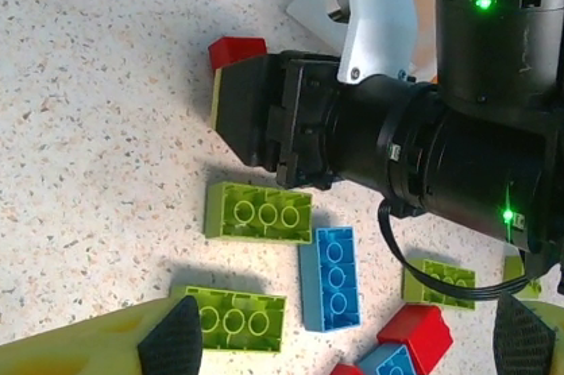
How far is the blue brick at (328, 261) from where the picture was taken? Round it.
I'd say 34 cm.
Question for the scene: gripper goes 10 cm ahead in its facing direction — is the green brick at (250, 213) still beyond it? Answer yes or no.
yes
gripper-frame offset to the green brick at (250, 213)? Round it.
Move 6 cm left, 11 cm down and 18 cm forward.
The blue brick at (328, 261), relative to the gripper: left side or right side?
I'd say left.
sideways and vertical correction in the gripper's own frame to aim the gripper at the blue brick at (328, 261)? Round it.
In the gripper's frame, pointing the fingers straight at the blue brick at (328, 261) calls for a shift of 1 cm left and 15 cm down.
